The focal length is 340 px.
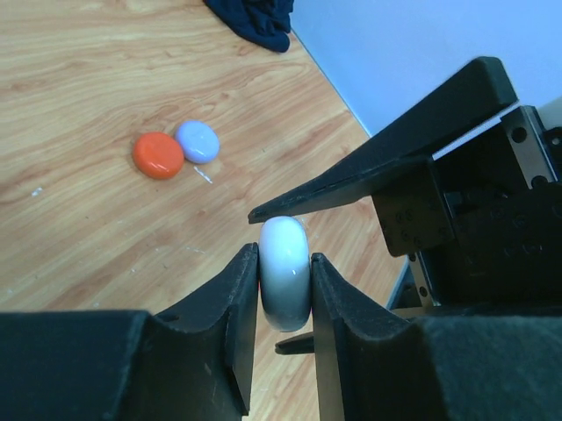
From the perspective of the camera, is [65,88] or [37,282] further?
[65,88]

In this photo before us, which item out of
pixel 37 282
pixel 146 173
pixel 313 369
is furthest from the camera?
pixel 313 369

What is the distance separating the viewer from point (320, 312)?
10.0 centimetres

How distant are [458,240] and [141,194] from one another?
279 mm

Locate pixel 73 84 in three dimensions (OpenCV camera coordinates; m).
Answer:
(-0.205, -0.124, 0.326)

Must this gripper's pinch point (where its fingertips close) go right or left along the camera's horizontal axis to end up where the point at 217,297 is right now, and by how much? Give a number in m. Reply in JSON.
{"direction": "left", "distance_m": 0.017}

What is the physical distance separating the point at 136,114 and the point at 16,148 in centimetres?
11.6

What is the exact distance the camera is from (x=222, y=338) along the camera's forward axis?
66mm

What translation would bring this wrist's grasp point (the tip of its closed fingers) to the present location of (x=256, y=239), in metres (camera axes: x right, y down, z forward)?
(-0.033, 0.012, 0.244)

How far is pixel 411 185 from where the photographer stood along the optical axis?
0.576 ft

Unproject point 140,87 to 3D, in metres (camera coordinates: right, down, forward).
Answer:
(-0.160, -0.139, 0.375)

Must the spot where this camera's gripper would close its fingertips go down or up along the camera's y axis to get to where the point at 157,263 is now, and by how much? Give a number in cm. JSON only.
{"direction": "down", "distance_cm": 2.7}

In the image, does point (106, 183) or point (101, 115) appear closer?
point (106, 183)

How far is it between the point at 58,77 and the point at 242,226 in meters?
0.23

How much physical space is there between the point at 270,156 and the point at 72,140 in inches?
9.25

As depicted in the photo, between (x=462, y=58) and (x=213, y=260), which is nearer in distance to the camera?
(x=213, y=260)

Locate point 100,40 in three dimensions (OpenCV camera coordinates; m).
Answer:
(-0.200, -0.186, 0.365)

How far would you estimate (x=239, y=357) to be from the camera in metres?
0.09

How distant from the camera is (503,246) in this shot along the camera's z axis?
13.5cm

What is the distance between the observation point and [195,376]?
54 millimetres

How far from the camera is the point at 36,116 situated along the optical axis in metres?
0.29

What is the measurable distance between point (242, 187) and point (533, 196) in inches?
12.70

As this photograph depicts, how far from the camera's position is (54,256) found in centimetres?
26.3

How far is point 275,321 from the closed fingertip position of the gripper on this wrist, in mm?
29

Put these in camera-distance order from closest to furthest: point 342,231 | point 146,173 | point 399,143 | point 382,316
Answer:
point 382,316, point 399,143, point 146,173, point 342,231

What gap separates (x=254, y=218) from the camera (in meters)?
0.17
